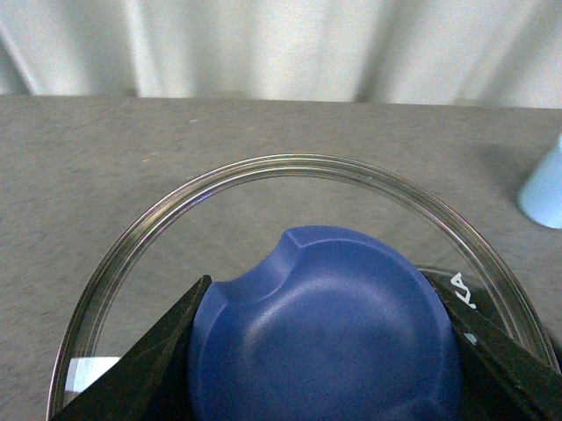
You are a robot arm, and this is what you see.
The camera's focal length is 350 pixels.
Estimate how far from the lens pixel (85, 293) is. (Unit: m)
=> Approximately 0.129 metres.
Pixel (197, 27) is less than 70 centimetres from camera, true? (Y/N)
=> Y.
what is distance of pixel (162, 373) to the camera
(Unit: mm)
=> Around 65 millimetres.
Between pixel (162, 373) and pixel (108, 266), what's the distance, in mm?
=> Somewhere around 82 millimetres.
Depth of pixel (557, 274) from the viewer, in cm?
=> About 33.9 centimetres.
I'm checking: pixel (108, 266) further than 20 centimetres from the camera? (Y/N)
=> N.
